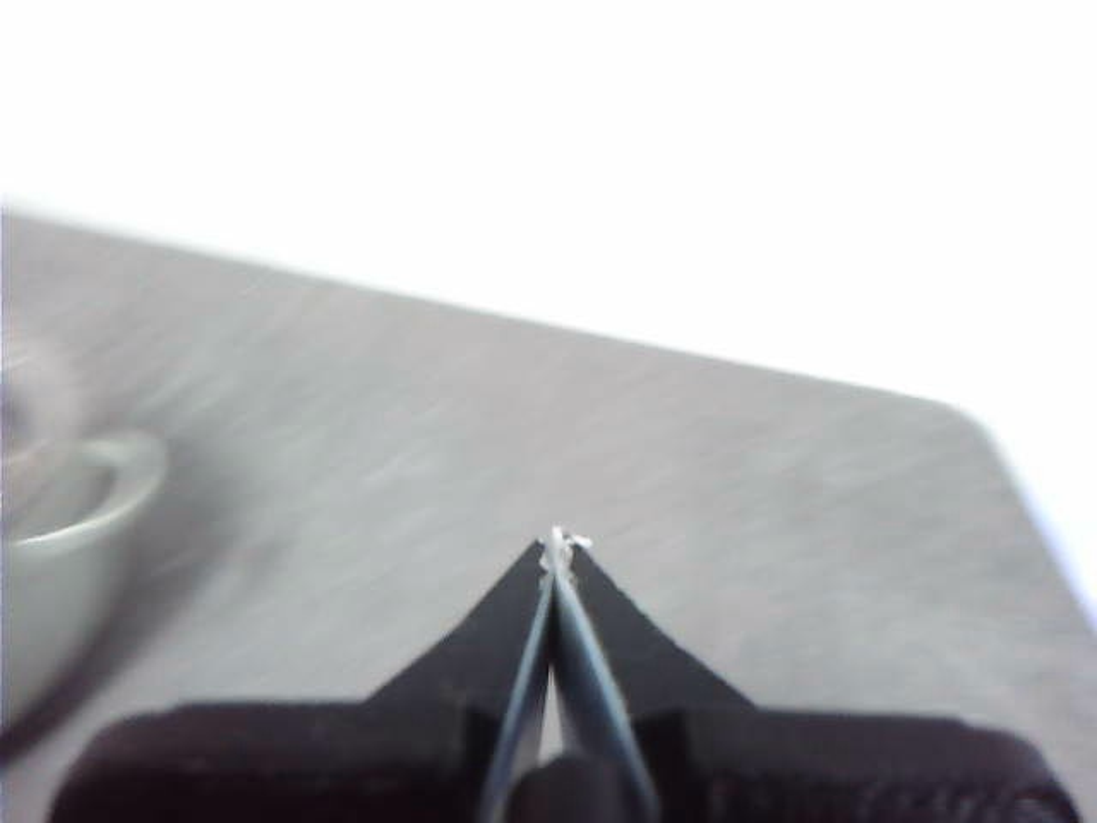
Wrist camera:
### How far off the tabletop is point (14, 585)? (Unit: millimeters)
100

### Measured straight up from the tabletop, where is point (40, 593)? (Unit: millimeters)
84

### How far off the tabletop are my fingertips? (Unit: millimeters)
300

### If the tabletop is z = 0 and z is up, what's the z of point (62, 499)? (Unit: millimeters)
115

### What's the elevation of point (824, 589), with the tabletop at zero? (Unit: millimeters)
0

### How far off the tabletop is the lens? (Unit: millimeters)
398

